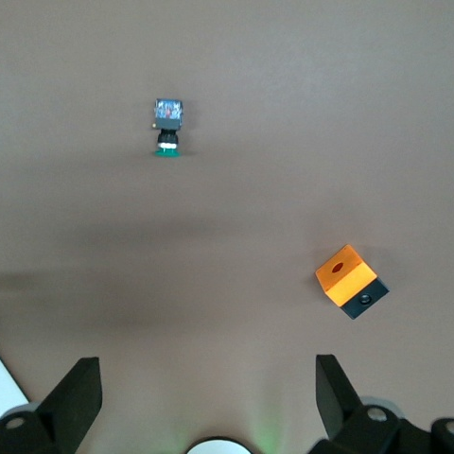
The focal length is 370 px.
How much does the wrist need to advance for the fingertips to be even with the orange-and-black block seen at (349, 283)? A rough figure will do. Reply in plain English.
The gripper's remaining advance to be level with the orange-and-black block seen at (349, 283) is 36 cm.
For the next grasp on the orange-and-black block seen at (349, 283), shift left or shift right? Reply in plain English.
Measured against the claw, the orange-and-black block seen at (349, 283) lies right.
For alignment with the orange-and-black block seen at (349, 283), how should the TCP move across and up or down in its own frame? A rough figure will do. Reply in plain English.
The sideways and vertical offset from the gripper's axis to the orange-and-black block seen at (349, 283) is 18 cm right and 6 cm down.
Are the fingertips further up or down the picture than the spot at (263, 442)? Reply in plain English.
In the picture, the fingertips appear further up.
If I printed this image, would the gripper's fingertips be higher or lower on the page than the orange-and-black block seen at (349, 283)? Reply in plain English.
In the image, the gripper's fingertips appear lower than the orange-and-black block seen at (349, 283).
